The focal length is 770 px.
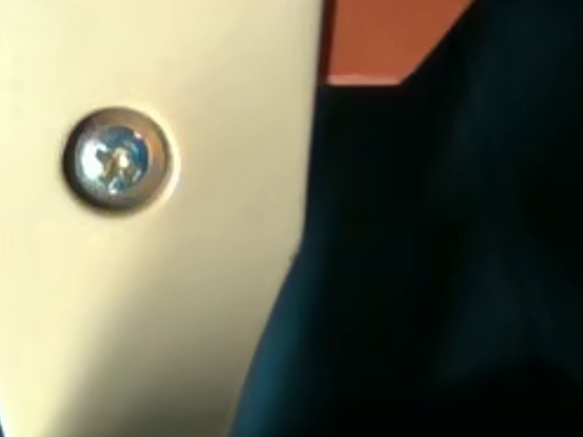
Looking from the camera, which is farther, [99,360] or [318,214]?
[318,214]

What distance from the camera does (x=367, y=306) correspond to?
0.598 feet

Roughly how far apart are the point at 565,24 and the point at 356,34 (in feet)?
0.378

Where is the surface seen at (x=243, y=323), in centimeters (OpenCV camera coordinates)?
(-0.4, 0.9, 6.9)

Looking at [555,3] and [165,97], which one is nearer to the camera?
[165,97]

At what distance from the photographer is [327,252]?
0.176m

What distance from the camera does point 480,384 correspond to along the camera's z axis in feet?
0.632

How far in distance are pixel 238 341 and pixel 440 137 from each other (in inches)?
4.48

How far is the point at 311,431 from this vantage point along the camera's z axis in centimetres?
18.8

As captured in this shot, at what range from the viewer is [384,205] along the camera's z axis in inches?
6.93

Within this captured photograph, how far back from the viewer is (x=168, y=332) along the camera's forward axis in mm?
68

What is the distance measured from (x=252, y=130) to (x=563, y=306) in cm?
14.0

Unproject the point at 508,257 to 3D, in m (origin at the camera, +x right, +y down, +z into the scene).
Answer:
(0.046, 0.009, 0.185)

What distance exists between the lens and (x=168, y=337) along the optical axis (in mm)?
68

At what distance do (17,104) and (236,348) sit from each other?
2.9 cm

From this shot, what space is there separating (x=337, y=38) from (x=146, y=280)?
0.025 m

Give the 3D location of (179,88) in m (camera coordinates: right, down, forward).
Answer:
(-0.009, -0.010, 0.060)

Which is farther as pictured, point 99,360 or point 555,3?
point 555,3

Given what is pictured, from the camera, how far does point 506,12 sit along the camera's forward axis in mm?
167

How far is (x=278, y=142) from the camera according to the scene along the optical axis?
0.209 feet
